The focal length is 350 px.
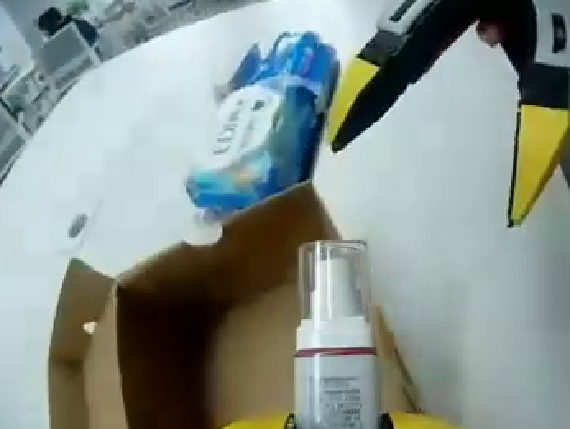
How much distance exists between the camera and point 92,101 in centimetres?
76.5

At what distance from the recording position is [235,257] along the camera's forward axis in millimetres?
238

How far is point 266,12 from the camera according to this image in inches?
28.55

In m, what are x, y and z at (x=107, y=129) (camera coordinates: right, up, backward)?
(-0.345, 0.175, -0.602)

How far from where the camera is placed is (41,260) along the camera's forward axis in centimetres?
43.5

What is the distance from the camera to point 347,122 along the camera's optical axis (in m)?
0.165

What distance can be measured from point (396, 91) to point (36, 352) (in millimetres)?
469

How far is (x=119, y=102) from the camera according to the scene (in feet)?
2.181

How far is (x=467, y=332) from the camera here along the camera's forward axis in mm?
211

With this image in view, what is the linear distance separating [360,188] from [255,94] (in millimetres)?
142

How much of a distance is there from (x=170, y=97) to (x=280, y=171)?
15.00 inches

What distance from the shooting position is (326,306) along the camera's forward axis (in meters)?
0.117

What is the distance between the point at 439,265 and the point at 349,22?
505 millimetres

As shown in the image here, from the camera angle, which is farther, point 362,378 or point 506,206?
point 506,206

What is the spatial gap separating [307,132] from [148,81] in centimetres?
49.7

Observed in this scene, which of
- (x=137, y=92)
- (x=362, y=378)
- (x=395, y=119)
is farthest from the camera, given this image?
(x=137, y=92)

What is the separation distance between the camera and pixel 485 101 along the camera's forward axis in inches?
13.63

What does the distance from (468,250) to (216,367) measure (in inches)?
8.75

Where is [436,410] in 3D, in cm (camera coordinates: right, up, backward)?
(9.8, -12.7, -18.7)

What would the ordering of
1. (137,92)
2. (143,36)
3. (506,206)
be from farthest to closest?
1. (143,36)
2. (137,92)
3. (506,206)

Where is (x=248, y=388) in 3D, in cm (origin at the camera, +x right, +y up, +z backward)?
(-3.0, -12.7, -23.4)

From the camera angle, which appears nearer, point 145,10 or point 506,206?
point 506,206

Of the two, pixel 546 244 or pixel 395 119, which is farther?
pixel 395 119
